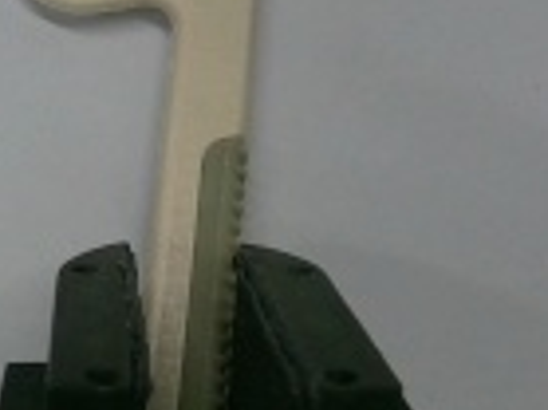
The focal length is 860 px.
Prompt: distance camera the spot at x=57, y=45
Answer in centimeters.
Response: 11.2 cm

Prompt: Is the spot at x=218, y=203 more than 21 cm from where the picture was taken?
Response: Nope

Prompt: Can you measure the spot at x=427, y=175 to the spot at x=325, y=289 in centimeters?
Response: 2.3 cm

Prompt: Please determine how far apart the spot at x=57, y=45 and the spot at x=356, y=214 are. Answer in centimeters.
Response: 4.6 cm

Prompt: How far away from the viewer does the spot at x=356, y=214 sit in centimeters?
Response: 9.9 cm

